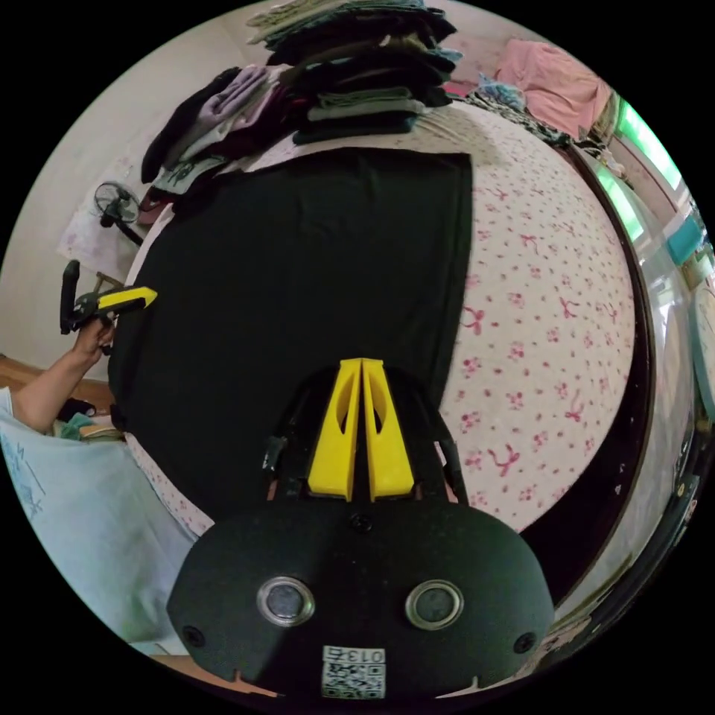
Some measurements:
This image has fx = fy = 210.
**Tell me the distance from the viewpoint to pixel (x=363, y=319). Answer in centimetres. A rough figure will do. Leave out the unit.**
18

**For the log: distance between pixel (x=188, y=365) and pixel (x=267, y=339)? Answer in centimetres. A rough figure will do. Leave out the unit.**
13

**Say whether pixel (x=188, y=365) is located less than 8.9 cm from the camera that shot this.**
No

